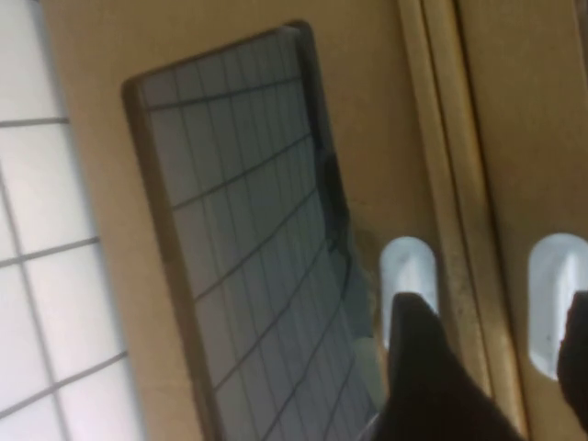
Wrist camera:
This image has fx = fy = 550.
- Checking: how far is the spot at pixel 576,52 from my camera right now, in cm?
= 13.1
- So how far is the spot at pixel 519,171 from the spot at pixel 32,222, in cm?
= 18.1
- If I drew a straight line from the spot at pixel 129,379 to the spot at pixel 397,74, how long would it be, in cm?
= 18.0
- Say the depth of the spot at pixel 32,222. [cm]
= 22.5
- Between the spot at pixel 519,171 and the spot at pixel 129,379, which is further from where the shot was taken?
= spot at pixel 129,379
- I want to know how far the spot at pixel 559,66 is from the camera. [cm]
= 13.3
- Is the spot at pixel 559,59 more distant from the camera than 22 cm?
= no
